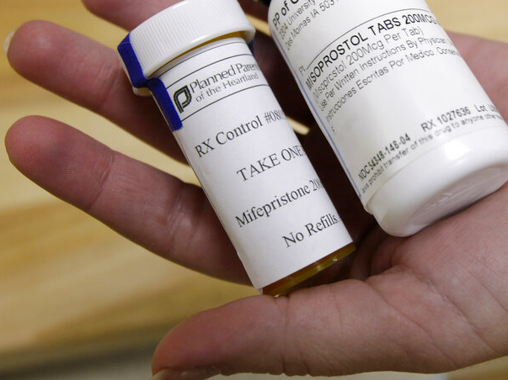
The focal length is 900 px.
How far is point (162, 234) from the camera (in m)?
0.210
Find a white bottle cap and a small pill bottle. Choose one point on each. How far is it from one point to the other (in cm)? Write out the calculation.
White bottle cap: pixel (180, 33), depth: about 19.6 cm
Small pill bottle: pixel (366, 48), depth: about 19.2 cm
Gap in the image plane: about 4.0 cm
Depth gap = 19.6 - 19.2 = 0.4 cm
Straight-line distance = sqrt(gap in the image plane^2 + depth gap^2) = sqrt(4.0^2 + 0.4^2) = 4.0 cm
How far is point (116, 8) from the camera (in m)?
0.231
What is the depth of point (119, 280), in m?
0.241
